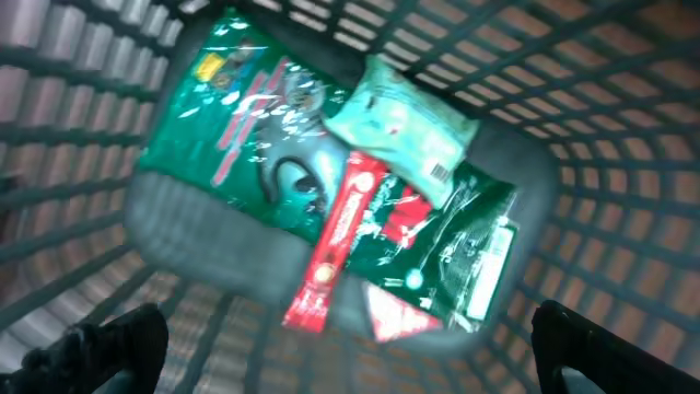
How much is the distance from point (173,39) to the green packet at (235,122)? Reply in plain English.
Just about 74 millimeters.
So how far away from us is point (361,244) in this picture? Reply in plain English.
Looks like 306 millimeters.
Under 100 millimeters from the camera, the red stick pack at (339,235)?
No
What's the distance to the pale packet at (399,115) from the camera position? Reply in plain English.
Looks like 285 millimeters.
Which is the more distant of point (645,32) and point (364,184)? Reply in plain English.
That's point (364,184).
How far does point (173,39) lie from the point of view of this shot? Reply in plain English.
Depth: 263 millimeters.
